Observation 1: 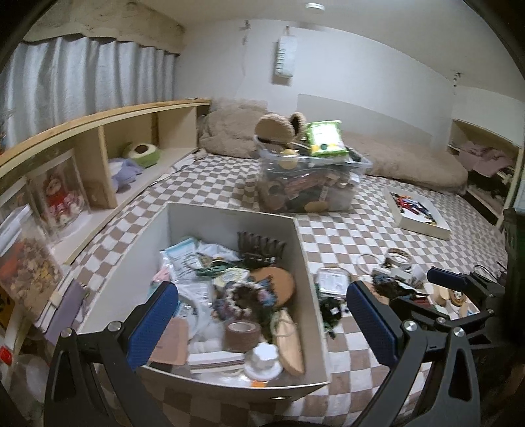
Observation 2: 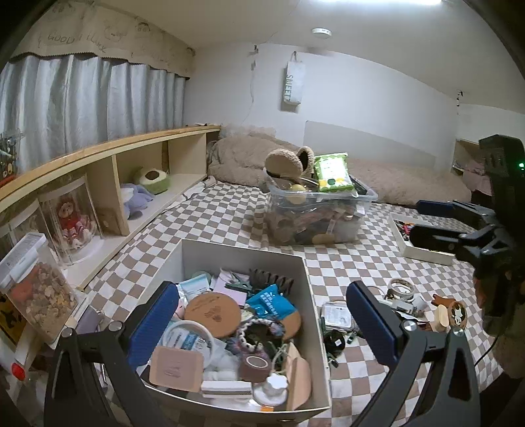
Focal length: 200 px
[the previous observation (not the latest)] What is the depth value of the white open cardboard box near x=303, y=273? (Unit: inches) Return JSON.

{"value_in": 11.3}

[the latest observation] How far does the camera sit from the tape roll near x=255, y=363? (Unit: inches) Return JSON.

{"value_in": 8.8}

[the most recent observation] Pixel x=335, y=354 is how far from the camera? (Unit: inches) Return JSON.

{"value_in": 12.2}

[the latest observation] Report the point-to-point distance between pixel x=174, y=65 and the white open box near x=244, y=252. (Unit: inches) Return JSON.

{"value_in": 50.3}

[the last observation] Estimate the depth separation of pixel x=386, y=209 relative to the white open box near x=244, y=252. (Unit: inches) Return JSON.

{"value_in": 23.3}

